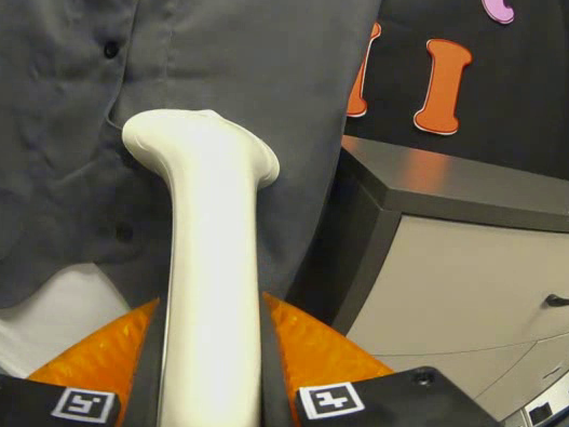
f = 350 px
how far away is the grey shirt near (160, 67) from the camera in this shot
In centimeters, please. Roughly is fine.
about 27 cm
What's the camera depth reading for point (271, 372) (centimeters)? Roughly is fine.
about 10 cm
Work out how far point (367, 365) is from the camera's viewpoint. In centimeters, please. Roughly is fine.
about 10 cm
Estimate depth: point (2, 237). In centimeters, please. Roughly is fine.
about 28 cm
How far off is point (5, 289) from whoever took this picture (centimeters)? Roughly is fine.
about 29 cm
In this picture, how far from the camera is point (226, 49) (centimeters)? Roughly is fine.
about 28 cm
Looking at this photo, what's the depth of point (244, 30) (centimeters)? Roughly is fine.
about 27 cm
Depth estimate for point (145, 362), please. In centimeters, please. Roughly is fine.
about 10 cm
